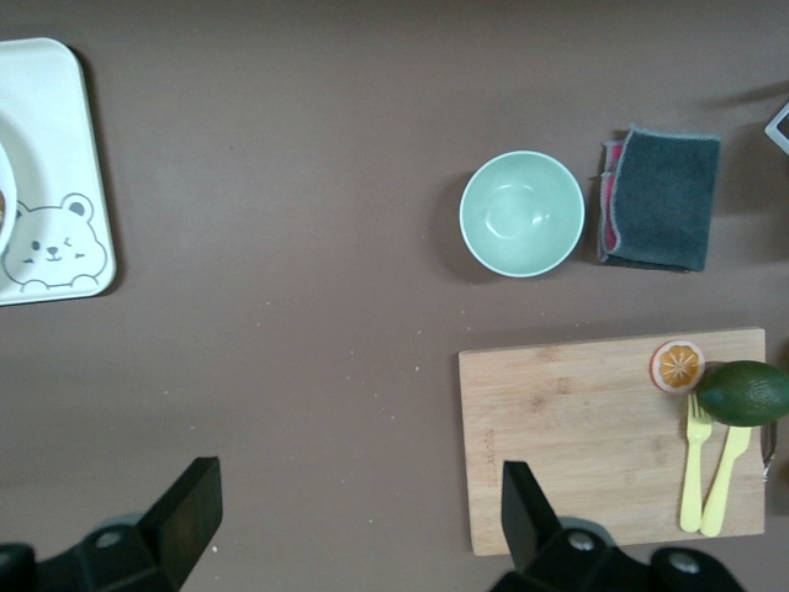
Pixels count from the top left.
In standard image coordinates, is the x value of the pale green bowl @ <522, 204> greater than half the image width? yes
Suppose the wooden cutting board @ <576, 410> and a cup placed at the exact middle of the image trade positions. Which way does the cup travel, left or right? right
